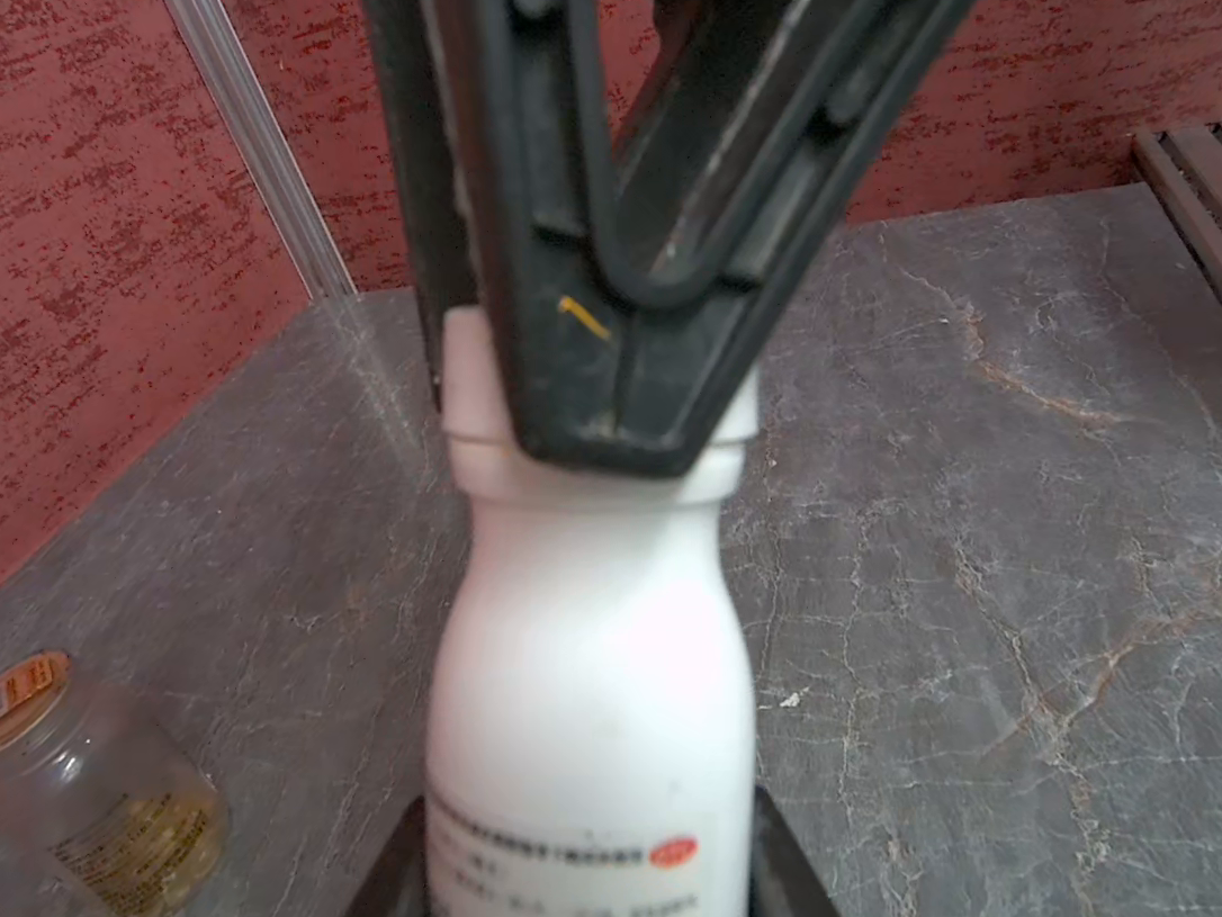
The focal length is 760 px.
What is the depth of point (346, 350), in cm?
64.9
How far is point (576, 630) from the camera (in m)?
0.068
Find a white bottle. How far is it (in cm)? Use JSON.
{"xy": [590, 708], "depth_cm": 6.7}
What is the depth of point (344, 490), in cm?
47.7
